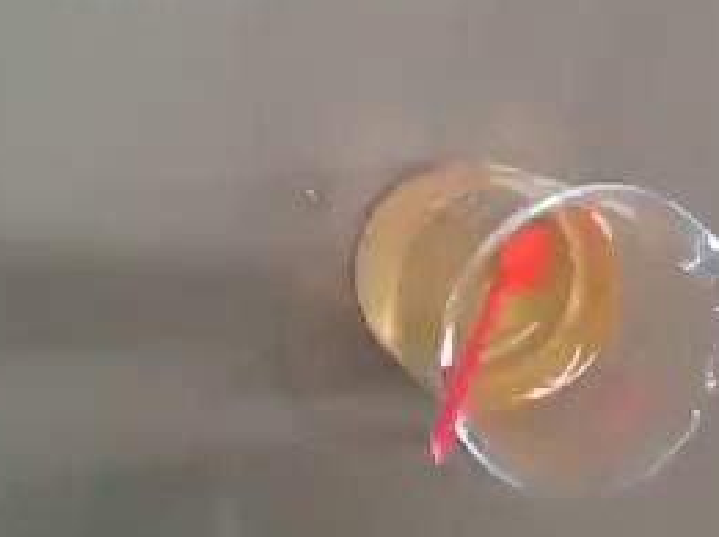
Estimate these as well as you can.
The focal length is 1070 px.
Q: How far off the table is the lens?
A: 12.4 inches
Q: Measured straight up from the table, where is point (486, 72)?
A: 0.0 inches
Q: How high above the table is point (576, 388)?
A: 1.9 inches
